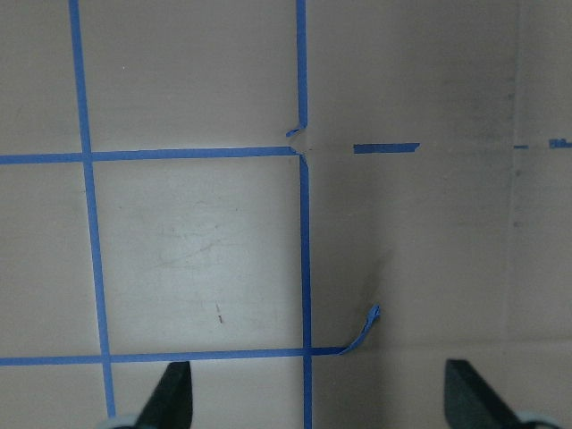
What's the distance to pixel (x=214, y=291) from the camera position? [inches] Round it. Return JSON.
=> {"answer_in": 19}
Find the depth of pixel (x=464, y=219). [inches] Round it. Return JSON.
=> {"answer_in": 19}
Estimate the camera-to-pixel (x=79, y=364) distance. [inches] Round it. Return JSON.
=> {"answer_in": 20}
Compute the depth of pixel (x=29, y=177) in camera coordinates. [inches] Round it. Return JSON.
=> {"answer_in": 18}
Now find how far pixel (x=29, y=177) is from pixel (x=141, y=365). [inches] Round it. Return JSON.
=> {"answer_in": 10}
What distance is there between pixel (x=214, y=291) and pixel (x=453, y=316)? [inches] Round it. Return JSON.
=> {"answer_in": 11}
